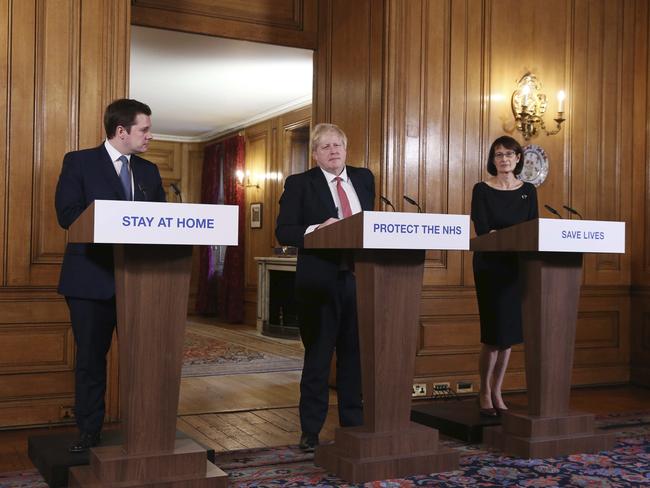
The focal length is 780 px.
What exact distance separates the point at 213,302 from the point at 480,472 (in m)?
9.00

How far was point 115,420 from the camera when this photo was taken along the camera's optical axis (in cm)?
412

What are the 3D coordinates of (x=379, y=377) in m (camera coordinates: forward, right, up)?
(3.08, 0.21, -0.52)

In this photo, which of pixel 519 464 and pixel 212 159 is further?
pixel 212 159

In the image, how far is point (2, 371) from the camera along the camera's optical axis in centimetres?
395

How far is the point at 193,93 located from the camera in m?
9.41

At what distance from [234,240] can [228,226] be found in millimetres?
64

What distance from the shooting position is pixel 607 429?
13.5 feet

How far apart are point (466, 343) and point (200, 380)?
1958 millimetres

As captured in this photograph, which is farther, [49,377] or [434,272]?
[434,272]

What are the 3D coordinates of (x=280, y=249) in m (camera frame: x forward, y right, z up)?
(9.51, -0.54, -0.07)

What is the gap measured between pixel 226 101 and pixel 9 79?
601 cm

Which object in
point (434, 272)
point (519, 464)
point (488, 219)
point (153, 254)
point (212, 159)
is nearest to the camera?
point (153, 254)

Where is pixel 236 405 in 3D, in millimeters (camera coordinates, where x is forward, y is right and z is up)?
(4762, -537, -981)

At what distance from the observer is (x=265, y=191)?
1048cm

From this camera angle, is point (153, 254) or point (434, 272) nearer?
point (153, 254)

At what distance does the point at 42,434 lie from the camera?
3811 mm

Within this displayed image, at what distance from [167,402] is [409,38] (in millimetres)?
3132

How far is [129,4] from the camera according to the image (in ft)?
13.8

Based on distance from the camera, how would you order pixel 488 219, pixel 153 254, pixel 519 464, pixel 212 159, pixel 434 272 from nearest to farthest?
1. pixel 153 254
2. pixel 519 464
3. pixel 488 219
4. pixel 434 272
5. pixel 212 159

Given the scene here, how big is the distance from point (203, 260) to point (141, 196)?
29.2 feet

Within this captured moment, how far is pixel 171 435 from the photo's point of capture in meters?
2.77

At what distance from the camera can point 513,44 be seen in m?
5.38
